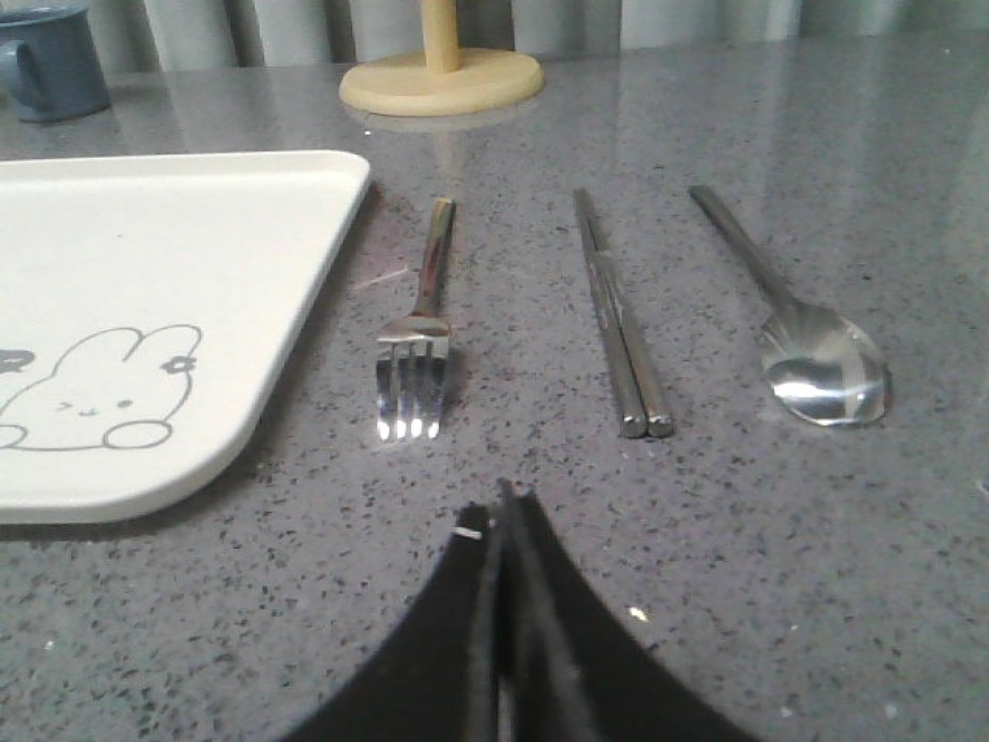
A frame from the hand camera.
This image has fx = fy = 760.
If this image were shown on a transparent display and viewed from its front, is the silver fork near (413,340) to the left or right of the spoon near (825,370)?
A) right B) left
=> B
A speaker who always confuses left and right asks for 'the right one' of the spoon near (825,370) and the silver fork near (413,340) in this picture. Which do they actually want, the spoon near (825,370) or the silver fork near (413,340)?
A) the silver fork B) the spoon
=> A
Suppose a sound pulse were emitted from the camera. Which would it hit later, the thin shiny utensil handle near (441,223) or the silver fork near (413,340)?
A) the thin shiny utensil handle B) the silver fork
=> A
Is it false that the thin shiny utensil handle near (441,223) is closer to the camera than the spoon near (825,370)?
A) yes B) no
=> A
